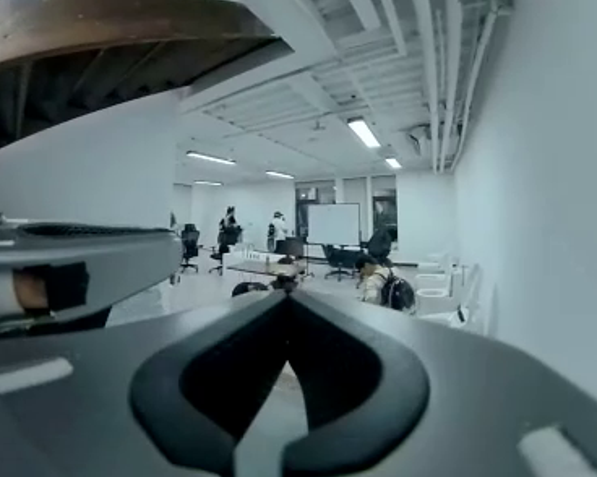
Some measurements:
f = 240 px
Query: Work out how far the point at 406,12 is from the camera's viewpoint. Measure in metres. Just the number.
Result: 1.05
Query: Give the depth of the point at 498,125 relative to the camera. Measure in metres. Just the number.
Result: 1.38
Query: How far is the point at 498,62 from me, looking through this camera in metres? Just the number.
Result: 1.04
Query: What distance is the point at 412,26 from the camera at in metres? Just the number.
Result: 1.18
